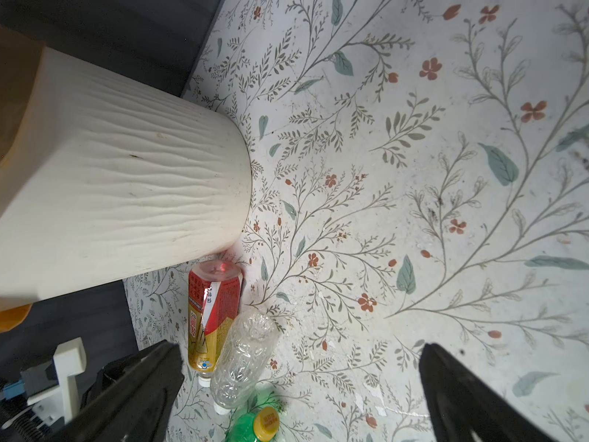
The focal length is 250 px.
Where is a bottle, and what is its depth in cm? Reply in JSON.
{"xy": [251, 339], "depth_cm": 30.9}
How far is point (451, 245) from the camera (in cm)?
20.3
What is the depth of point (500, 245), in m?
0.183
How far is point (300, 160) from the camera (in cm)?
30.1
